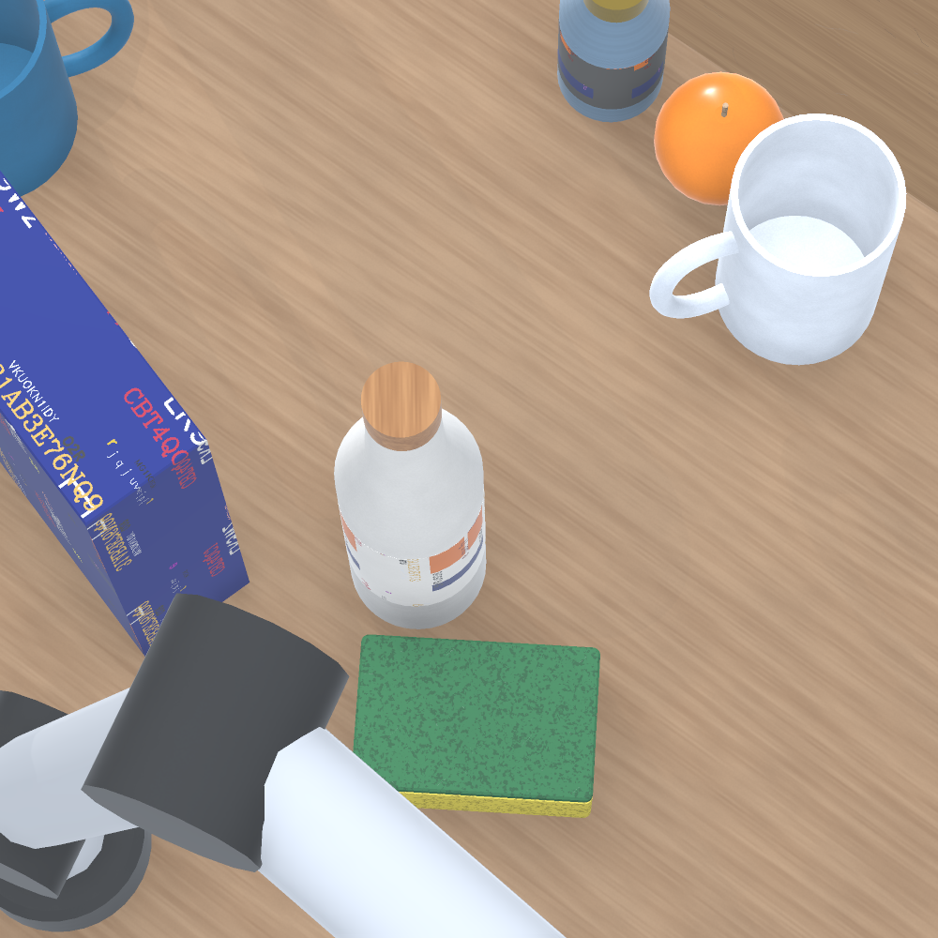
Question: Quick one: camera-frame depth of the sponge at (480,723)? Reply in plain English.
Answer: Roughly 137 centimetres.

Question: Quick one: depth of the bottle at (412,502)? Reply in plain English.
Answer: Roughly 127 centimetres.

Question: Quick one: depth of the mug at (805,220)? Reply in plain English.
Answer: Roughly 147 centimetres.

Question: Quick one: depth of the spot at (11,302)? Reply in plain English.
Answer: Roughly 125 centimetres.

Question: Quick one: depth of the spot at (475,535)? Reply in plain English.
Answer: Roughly 134 centimetres.

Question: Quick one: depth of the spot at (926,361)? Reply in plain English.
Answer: Roughly 146 centimetres.

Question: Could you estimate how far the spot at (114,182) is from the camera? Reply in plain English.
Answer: Its depth is about 149 centimetres.

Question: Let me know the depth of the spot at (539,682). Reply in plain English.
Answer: 138 centimetres or so.

